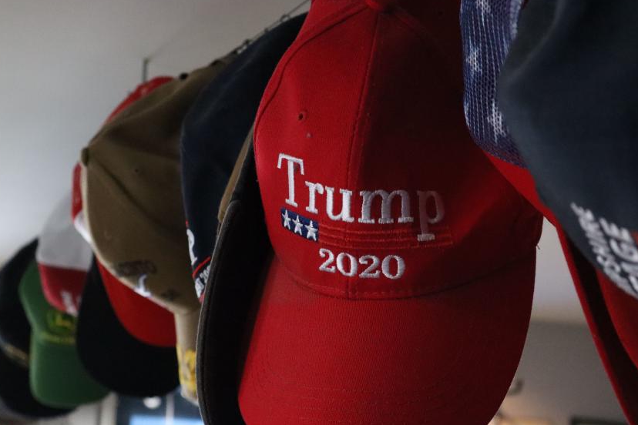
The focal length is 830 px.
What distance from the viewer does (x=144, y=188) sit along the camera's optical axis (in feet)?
2.81

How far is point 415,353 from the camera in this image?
0.53 meters

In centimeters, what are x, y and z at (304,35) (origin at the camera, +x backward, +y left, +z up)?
(-57, 1, 12)

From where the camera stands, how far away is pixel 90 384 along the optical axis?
1408 millimetres

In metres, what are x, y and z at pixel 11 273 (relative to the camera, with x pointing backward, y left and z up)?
(-1.73, 0.64, -0.13)

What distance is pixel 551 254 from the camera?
245 centimetres

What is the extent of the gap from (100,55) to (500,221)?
80cm

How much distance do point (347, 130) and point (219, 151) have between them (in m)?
0.19

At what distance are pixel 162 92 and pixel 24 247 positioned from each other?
96 centimetres

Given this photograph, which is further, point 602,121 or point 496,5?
point 496,5

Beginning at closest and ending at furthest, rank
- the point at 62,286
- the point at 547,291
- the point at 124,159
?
the point at 124,159 → the point at 62,286 → the point at 547,291

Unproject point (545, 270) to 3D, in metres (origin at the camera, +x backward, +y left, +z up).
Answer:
(-2.65, -0.73, -0.19)

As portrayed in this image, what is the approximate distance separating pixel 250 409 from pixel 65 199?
910 mm

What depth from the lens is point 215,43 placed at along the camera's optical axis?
1115 mm

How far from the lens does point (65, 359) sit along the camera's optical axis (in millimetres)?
1414

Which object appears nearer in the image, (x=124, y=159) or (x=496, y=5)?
(x=496, y=5)

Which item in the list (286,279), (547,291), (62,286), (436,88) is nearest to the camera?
(436,88)

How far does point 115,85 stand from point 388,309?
33.6 inches

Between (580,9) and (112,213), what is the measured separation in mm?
665

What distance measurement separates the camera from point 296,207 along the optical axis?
0.56 metres

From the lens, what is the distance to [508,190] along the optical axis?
0.51 meters

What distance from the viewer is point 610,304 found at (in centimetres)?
39

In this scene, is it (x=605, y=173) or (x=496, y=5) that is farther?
(x=496, y=5)
